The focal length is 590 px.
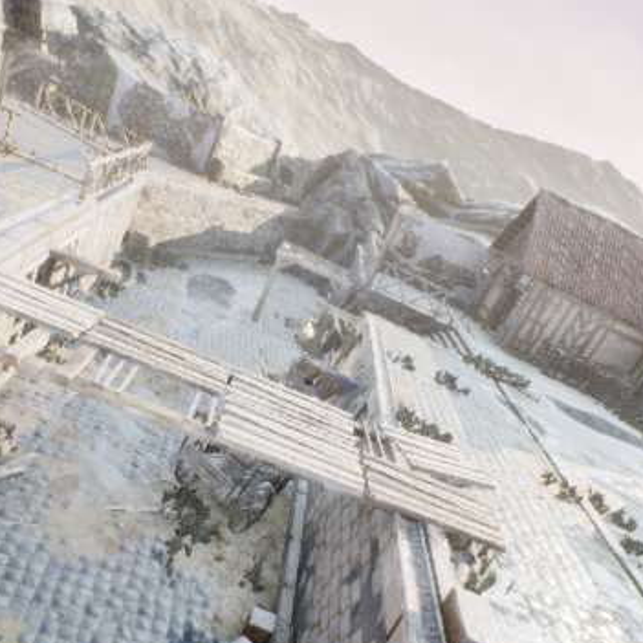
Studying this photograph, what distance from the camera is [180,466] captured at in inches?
444

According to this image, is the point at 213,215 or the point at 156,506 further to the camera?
the point at 213,215

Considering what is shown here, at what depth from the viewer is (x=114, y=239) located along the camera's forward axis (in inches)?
869

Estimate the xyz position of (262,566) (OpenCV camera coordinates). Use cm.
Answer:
(-111, 463, 1042)

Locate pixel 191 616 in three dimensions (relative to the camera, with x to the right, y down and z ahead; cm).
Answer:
(-206, 466, 857)

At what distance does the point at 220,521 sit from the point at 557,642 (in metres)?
6.63

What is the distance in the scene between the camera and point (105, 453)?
37.8 feet

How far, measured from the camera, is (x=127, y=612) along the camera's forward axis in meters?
8.09

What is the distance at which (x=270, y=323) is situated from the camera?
25.2 meters

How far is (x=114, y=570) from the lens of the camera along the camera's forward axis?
8.74 metres

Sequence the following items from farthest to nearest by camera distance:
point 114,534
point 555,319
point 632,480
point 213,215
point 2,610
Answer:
point 213,215, point 555,319, point 632,480, point 114,534, point 2,610

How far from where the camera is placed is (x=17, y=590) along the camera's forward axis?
25.0 ft

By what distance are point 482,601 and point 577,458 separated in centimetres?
937

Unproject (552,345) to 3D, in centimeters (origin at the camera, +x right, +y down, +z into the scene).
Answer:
(875, 107, 2315)

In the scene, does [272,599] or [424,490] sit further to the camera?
[272,599]

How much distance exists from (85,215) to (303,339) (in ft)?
39.5

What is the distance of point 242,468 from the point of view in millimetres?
11061

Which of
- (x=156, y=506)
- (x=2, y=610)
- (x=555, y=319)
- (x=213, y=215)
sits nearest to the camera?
(x=2, y=610)

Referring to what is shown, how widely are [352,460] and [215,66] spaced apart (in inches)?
1619

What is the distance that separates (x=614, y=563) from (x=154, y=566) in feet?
24.8

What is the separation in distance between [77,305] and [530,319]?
19.4m

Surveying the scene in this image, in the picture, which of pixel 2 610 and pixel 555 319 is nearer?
pixel 2 610

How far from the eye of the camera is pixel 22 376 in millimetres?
12846
